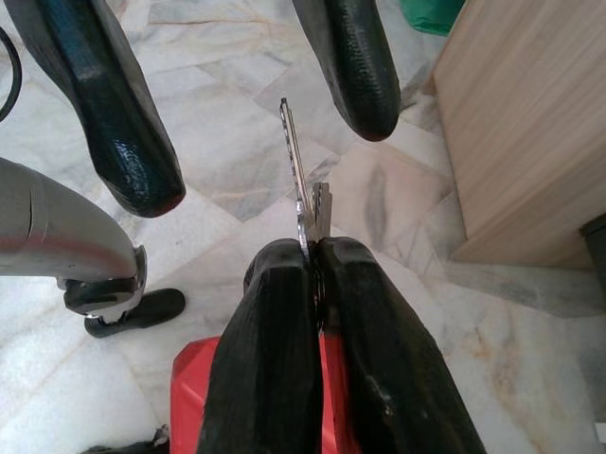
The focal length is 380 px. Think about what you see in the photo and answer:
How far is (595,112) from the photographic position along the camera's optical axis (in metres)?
0.530

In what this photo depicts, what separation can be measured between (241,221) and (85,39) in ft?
2.655

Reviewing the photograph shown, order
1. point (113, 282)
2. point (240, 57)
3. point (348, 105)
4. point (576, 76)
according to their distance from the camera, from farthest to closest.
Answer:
point (240, 57), point (576, 76), point (113, 282), point (348, 105)

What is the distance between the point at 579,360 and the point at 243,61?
1.149 meters

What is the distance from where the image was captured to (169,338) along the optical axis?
0.743 metres

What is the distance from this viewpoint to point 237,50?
3.717 feet

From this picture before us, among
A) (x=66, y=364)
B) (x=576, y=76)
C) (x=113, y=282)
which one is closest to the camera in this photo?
(x=113, y=282)

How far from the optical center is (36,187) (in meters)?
0.329

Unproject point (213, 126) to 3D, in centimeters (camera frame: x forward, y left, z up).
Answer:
(99.5, 23.3, 25.5)

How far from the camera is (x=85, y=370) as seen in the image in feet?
2.288

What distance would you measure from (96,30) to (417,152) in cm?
103.3

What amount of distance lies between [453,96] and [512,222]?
38.2 centimetres

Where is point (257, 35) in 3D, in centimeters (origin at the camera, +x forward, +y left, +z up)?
(117.2, 14.1, 58.2)

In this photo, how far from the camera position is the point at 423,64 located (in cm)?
119.5

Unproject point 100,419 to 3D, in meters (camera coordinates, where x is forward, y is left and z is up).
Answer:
(0.667, 0.354, -0.343)

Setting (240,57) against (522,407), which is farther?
(240,57)

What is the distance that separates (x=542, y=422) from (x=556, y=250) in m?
0.362

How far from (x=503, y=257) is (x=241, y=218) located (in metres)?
0.612

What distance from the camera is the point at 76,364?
0.700 metres

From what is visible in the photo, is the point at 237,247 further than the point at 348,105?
Yes

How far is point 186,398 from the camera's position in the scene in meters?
0.345

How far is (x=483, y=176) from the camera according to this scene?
2.626ft

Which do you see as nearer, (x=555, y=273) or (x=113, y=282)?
(x=113, y=282)
